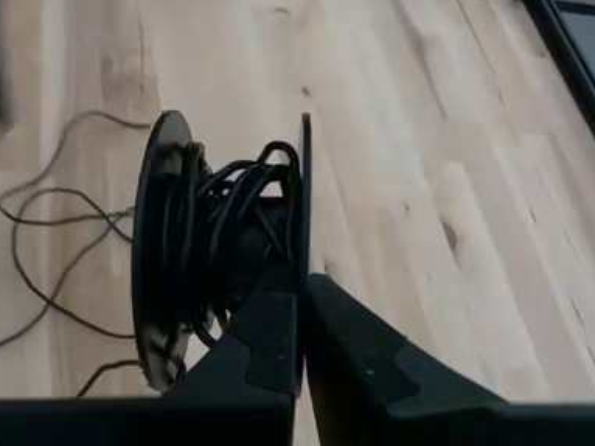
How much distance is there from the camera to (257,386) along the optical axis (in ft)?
0.199

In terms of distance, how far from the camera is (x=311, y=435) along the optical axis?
1.047 ft

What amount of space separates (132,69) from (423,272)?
280mm

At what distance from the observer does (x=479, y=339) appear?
39.1 centimetres

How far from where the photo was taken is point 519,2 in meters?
0.611

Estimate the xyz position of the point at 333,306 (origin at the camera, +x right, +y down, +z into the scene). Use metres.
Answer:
(0.006, 0.014, 0.087)

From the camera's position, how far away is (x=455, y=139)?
476mm

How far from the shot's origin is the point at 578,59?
1.884ft

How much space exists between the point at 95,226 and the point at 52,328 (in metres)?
0.072

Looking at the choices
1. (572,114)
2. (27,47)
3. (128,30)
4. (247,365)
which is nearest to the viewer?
(247,365)

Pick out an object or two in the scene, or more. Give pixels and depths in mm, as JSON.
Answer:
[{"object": "small black disc", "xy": [156, 235], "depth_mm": 116}]

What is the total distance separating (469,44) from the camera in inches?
21.43

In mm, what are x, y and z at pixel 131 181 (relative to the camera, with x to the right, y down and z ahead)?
(-119, -30, 348)

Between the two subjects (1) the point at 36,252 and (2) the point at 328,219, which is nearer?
(1) the point at 36,252

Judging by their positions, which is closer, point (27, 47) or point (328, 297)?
point (328, 297)

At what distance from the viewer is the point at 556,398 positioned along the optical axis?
393 mm

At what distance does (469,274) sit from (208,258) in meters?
0.335
